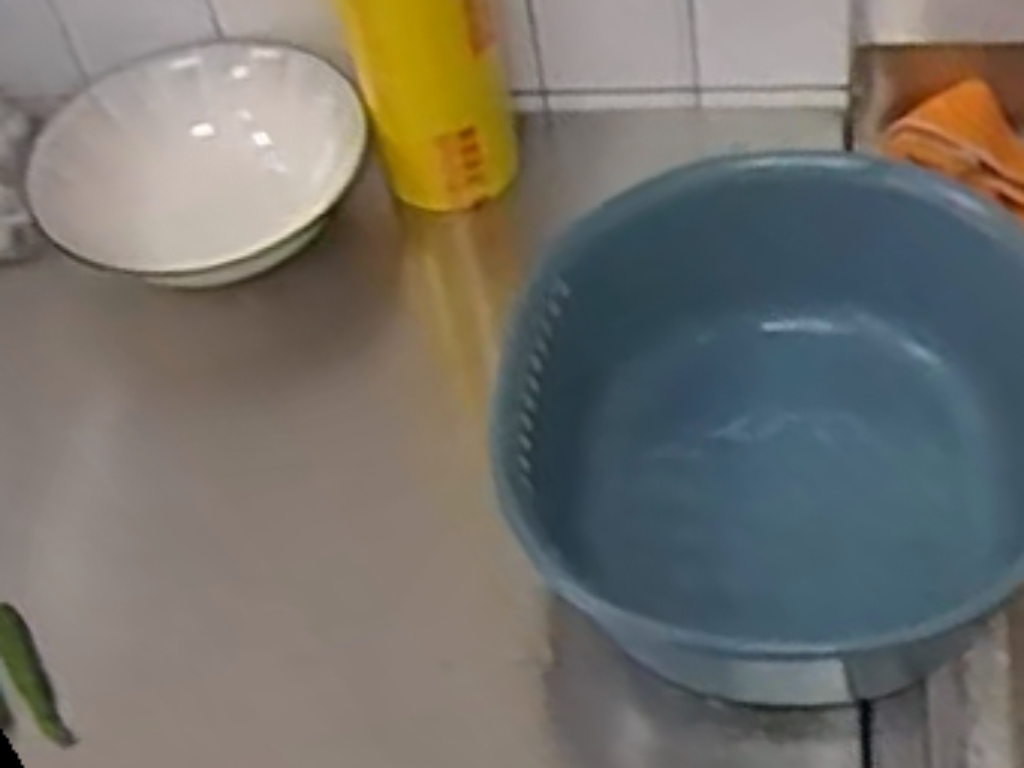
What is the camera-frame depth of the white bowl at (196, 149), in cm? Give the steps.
Opposite edges: (26, 165), (364, 162)
True size parallel to the image plane: about 20.8 cm
Size in the image = sqrt((364 - 26)^2 + (165 - 162)^2) = 338 px
Focal length: about 1700 px
Distance = focal length * true size / size in the image = 1700 * 20.8 / 338 = 104.6 cm
